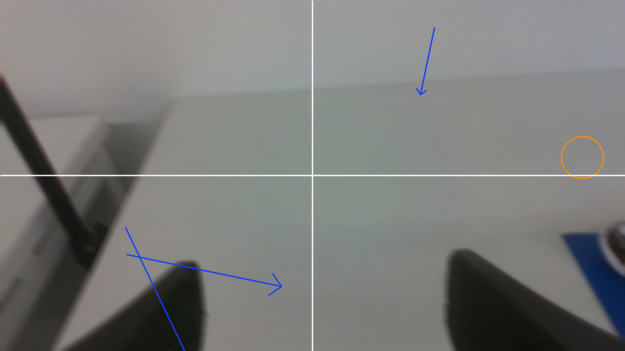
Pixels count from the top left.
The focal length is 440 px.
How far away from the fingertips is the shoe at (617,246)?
0.302 m.

